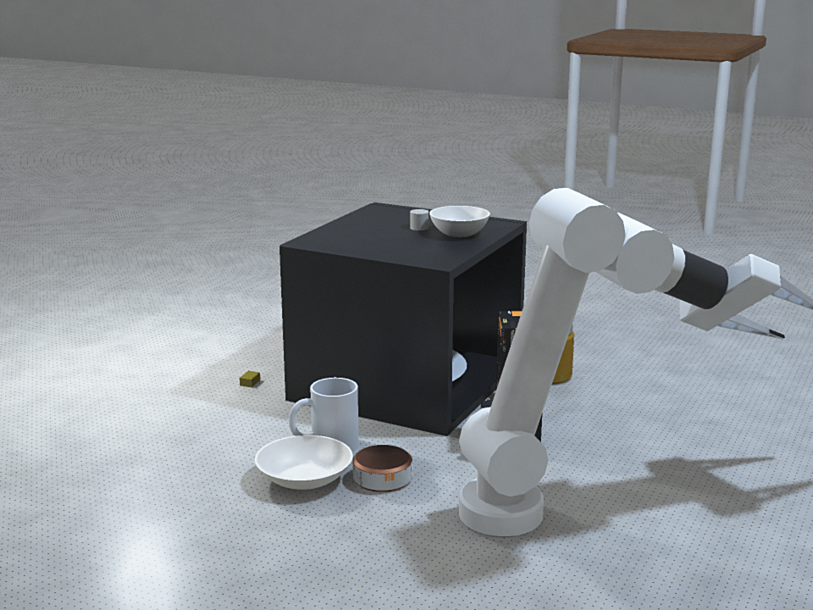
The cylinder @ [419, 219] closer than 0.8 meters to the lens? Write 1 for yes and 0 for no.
0

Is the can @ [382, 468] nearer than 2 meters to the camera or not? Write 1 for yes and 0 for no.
1

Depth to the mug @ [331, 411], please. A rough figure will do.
Roughly 1.6 meters.

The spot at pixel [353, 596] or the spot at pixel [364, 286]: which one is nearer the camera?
The spot at pixel [353, 596].

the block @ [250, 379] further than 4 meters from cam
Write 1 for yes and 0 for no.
0

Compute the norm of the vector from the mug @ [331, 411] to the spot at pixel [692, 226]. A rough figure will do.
Roughly 1.6 meters.

